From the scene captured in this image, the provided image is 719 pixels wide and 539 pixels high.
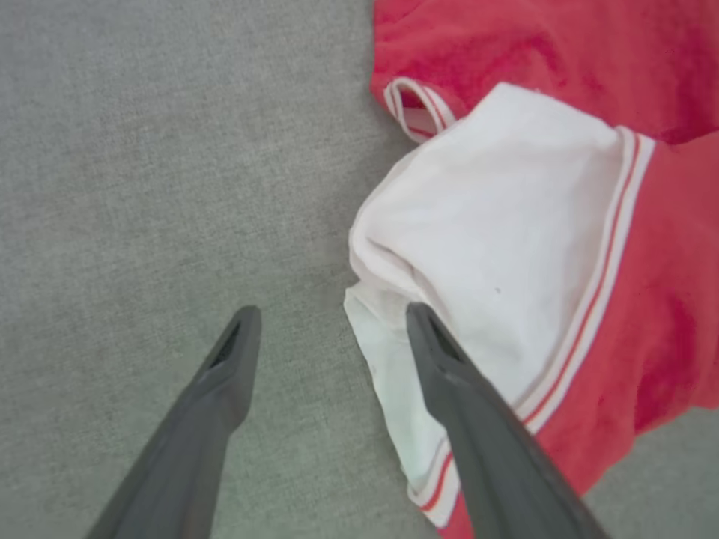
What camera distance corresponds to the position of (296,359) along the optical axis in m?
0.15

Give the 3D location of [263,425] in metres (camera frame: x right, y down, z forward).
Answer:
(-0.037, 0.060, 0.142)

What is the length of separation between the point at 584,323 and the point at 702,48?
16.2 centimetres

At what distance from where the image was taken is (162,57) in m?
0.16

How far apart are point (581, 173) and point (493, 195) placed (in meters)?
0.03

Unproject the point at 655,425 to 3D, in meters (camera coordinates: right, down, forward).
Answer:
(0.118, 0.062, 0.151)

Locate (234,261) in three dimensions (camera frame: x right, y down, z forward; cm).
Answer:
(-5.1, -0.3, 14.8)

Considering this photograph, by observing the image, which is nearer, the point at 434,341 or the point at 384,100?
the point at 434,341

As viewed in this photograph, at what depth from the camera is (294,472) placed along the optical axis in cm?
14.3

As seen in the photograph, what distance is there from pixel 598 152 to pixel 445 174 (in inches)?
2.30

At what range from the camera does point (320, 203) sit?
0.15 metres

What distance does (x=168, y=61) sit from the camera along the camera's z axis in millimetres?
157

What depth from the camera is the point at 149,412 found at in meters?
0.14

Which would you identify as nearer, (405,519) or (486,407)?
(486,407)

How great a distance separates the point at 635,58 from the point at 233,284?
21.5 cm

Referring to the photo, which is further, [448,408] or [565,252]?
[565,252]

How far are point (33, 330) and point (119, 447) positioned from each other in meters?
0.06

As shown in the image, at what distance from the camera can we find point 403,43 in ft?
0.52

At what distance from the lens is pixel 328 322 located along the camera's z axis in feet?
0.49

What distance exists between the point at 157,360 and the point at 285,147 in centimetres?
10.1

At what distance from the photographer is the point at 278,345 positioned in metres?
0.15
